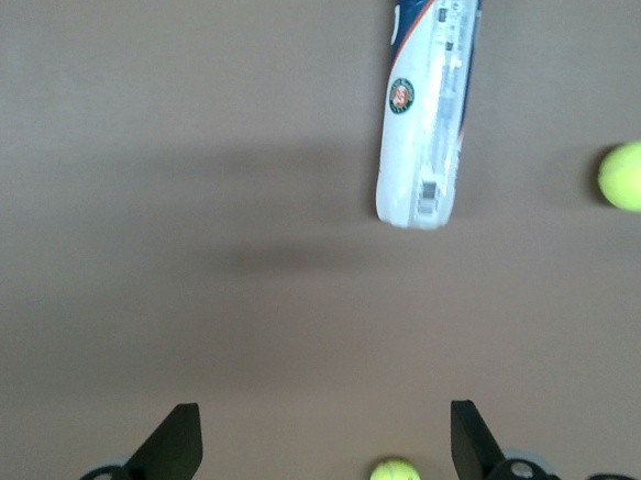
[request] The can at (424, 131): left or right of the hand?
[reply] right
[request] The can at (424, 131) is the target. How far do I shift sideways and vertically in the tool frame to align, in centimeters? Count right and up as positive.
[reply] (7.3, 14.0)
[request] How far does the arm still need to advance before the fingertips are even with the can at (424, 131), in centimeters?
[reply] 21.6
